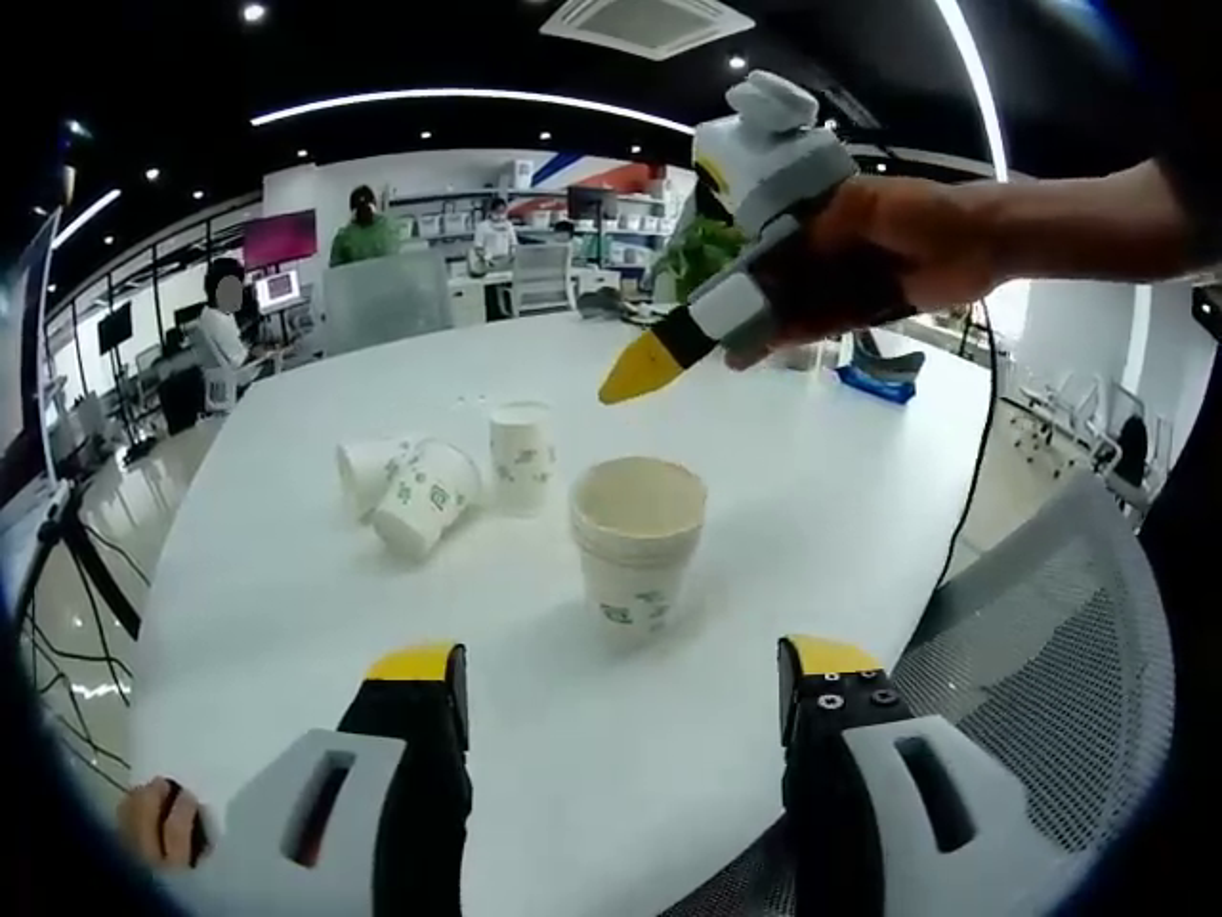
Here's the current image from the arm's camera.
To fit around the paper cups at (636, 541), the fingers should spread 0.07 m.
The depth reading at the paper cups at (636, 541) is 0.19 m.
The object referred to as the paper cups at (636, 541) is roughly 0.10 m long.
